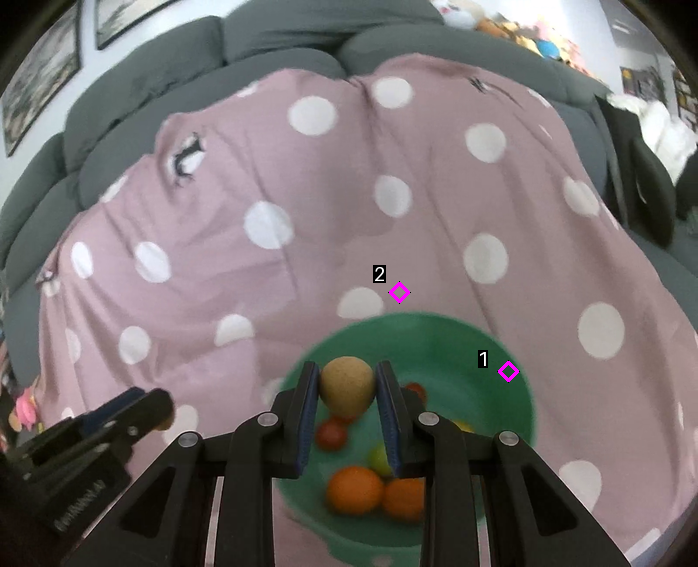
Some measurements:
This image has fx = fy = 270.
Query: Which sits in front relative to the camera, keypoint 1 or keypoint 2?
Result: keypoint 1
